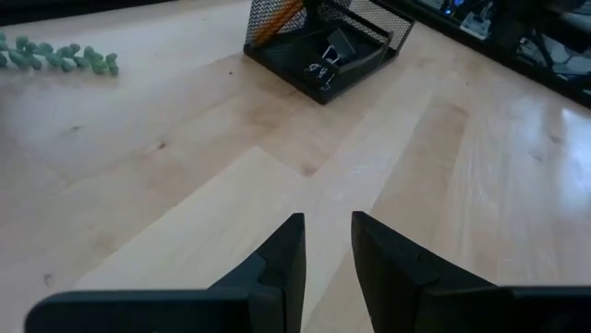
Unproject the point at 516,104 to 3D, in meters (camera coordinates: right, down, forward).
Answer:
(0.317, -0.095, 0.429)

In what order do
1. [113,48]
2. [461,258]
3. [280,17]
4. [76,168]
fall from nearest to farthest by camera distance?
[76,168] → [461,258] → [113,48] → [280,17]

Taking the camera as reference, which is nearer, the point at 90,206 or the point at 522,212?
the point at 90,206

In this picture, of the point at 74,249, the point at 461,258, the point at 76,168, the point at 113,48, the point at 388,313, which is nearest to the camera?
the point at 388,313

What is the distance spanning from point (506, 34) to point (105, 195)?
65.2cm

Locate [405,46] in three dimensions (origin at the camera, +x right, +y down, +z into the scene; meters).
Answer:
(0.165, -0.187, 0.455)

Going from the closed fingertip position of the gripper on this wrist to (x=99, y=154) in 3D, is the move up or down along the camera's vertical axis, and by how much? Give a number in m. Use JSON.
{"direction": "up", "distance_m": 0.028}

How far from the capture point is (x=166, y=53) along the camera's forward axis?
263 millimetres

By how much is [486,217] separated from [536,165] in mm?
144

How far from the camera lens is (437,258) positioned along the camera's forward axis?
0.228 feet

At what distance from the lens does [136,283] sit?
13.5cm

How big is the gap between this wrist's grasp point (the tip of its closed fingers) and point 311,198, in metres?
0.090

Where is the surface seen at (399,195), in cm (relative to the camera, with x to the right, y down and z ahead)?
(7.7, 2.0, 22.6)

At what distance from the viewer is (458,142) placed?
1.000ft

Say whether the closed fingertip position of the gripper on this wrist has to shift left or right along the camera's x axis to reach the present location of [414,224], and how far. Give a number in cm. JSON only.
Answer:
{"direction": "right", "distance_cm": 7.2}

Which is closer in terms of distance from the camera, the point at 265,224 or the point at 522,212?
the point at 265,224

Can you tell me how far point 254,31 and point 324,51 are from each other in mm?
73

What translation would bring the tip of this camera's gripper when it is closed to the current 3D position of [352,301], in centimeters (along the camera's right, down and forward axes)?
(1.9, 5.2, 5.1)

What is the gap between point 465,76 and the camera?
0.444 metres

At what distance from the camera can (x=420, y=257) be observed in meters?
0.070

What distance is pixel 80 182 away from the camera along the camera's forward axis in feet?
0.525

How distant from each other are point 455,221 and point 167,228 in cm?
20.0

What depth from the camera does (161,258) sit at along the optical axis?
0.146 metres

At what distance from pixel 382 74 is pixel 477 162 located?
0.150 metres

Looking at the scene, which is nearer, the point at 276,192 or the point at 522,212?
the point at 276,192

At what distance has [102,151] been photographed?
0.581ft

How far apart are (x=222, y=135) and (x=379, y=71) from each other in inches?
9.30
